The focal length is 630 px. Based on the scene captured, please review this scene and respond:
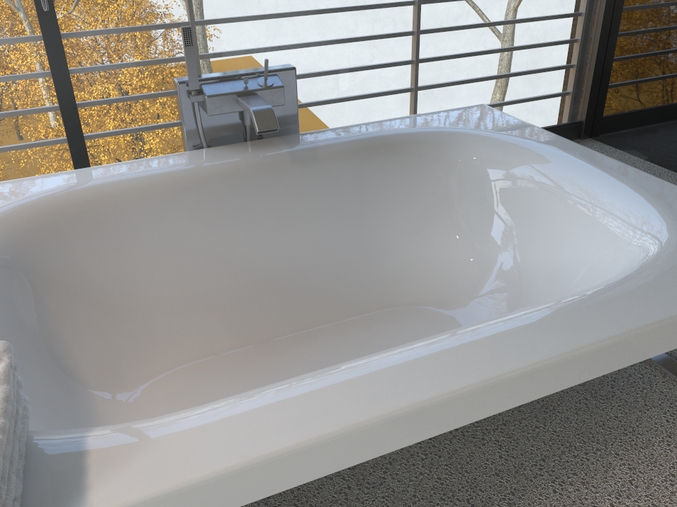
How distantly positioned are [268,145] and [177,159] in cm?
29

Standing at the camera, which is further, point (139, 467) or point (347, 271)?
point (347, 271)

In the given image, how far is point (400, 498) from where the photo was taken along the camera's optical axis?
144 cm

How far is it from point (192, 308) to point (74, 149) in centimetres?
97

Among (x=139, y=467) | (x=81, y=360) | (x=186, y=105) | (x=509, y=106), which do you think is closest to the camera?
(x=139, y=467)

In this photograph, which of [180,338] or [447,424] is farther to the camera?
[180,338]

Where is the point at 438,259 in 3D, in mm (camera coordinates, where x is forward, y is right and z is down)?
(2112, 335, 20)

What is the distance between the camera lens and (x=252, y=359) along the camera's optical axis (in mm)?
1843

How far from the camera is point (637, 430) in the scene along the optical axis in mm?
1607

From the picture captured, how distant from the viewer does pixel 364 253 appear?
6.88 ft

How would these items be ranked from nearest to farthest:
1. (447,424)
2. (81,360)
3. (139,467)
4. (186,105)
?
(139,467), (447,424), (81,360), (186,105)

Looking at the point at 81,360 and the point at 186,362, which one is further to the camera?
the point at 186,362

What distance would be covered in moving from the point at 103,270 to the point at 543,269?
129cm

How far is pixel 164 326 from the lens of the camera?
186 cm

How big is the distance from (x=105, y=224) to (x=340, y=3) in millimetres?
2835

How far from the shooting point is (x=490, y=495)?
1.44 meters

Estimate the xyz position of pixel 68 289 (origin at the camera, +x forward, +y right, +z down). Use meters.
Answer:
(1.73, -0.74, 0.10)

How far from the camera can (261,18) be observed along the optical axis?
5239 millimetres

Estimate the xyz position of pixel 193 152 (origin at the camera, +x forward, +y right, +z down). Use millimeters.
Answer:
(2004, -465, -323)

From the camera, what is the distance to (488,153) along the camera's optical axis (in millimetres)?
2058

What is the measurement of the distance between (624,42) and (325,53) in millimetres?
1820

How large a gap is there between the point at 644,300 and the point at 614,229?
1.49 feet

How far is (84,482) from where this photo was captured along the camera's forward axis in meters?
0.87
